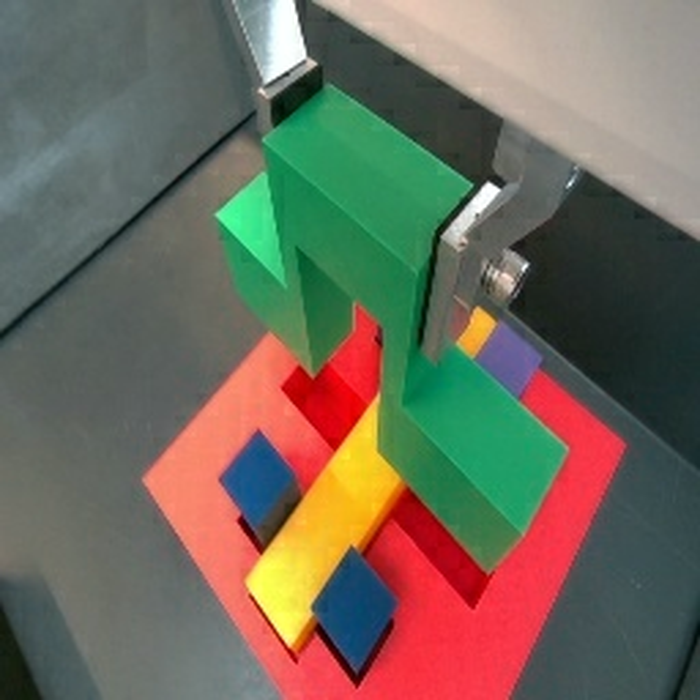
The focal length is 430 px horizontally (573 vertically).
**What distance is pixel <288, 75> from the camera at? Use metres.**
Somewhere near 0.141 metres.

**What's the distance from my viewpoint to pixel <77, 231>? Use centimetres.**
About 42.0 centimetres.

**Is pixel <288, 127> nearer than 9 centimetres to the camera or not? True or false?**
false

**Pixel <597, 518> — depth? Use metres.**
It's roughly 0.317 metres from the lens.

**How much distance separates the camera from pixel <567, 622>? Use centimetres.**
It's about 29.2 centimetres away.

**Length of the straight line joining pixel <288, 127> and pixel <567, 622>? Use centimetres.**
Close to 30.3 centimetres.

